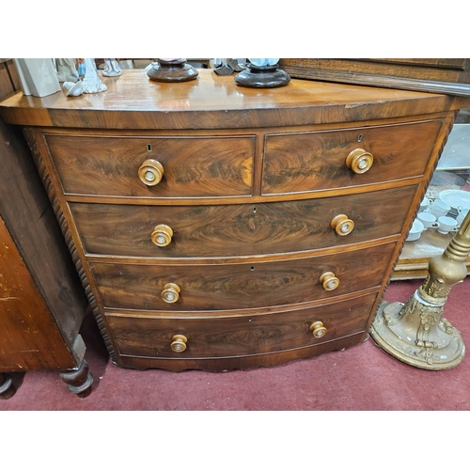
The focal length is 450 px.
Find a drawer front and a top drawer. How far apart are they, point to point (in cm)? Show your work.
Drawer front: at (239, 226), depth ≈ 129.9 cm
Top drawer: at (134, 161), depth ≈ 117.6 cm
Offset in the image plane ≈ 32.0 cm
Depth offset = 129.9 - 117.6 = 12.3 cm
Straight-line distance = √(offset in the image plane² + depth offset²) = √(32.0² + 12.3²) = 34.3 cm
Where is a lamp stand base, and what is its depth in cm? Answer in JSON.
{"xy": [417, 335], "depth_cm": 179.0}
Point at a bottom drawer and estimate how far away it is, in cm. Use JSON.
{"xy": [238, 331], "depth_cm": 156.0}
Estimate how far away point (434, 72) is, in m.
1.208
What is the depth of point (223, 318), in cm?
150.9
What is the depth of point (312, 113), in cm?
113.4
